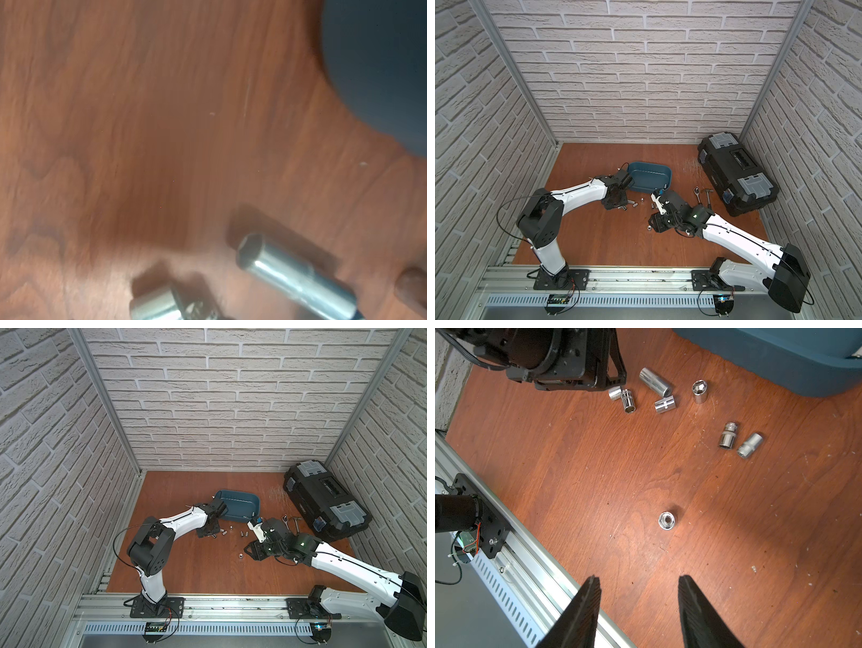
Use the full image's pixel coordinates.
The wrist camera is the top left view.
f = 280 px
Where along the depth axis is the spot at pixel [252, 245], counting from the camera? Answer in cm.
It's roughly 11.7 cm from the lens.
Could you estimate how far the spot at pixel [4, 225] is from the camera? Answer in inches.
Somewhere near 4.0 in.
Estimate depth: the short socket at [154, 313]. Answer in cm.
I'd estimate 10.7 cm.
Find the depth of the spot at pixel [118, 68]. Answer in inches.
Maybe 4.1 in.
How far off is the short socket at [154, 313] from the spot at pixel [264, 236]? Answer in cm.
The distance is about 5.3 cm.
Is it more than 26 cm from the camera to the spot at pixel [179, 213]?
nope
